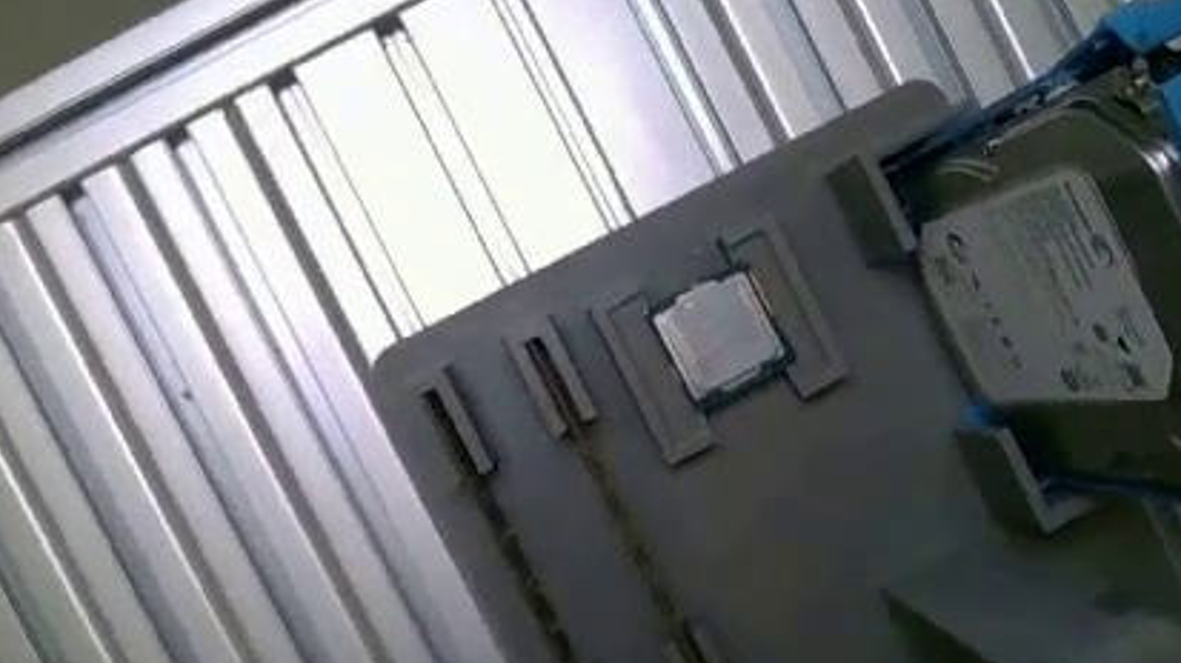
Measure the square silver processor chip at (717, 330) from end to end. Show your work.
Physical size: about 3.4 cm
Edges: (695, 286), (743, 383)
Size in the image = sqrt((743 - 695)^2 + (383 - 286)^2) = 108 px
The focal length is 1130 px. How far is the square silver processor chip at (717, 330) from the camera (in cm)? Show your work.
Distance = focal length * physical size / size in the image = 1130 * 3.4 / 108 = 35.6 cm
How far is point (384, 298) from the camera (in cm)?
37.5
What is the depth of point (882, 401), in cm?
36.6
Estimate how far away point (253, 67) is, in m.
0.37
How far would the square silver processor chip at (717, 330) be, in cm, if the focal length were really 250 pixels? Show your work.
Distance = focal length * physical size / size in the image = 250 * 3.4 / 108 = 7.9 cm
